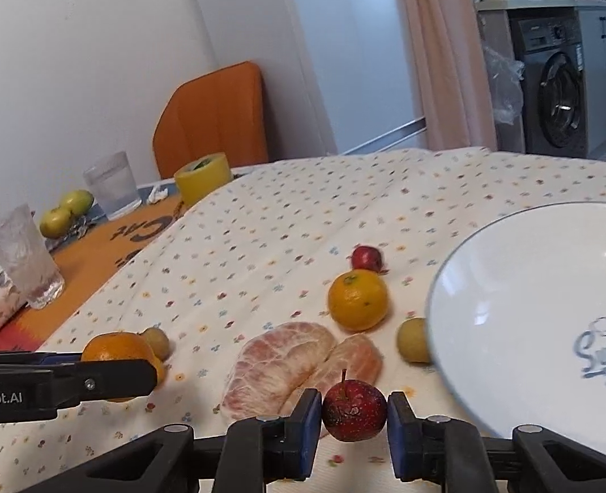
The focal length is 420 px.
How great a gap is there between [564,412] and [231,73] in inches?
47.17

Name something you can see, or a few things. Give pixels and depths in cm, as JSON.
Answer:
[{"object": "pale yellow fruit", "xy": [414, 340], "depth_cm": 21.9}, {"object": "small red apple", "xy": [354, 411], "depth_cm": 12.3}, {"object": "orange chair", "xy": [212, 118], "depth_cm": 120.8}]

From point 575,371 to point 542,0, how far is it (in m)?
1.701

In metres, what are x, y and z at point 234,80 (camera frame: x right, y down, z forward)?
(-0.203, -0.476, 1.139)

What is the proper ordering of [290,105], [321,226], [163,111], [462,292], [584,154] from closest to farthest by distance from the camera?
[462,292], [321,226], [290,105], [163,111], [584,154]

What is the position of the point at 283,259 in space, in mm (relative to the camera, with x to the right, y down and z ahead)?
(-17, 11, 375)

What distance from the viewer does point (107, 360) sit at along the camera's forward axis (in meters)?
0.181

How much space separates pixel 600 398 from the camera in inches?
6.20

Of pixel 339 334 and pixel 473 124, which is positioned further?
pixel 473 124

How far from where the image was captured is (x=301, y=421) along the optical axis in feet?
0.334

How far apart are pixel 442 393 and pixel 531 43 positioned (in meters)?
1.622

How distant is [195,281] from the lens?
0.391 meters

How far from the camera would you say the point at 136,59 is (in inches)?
47.75

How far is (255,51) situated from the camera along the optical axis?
3.629 ft

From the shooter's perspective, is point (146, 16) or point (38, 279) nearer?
point (38, 279)

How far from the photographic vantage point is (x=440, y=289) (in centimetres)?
21.7

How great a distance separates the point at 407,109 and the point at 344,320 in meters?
1.029

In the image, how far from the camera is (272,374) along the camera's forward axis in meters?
0.237
